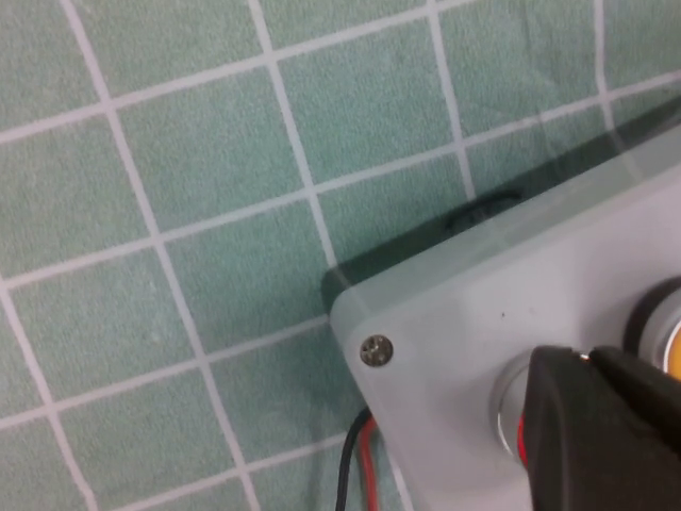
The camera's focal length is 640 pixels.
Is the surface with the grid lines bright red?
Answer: No, it's green
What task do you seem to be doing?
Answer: Pressing a button
the button at column 521, row 442 vs the spot at column 78, row 482, which is further away
Answer: spot at column 78, row 482
Depth reading at the grey box at column 468, row 309 in cm? A rough figure will do.
Answer: 13
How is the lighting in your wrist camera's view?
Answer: The scene is evenly lit enough to see clearly, with a dark shadow along the upper edge of the grey box.
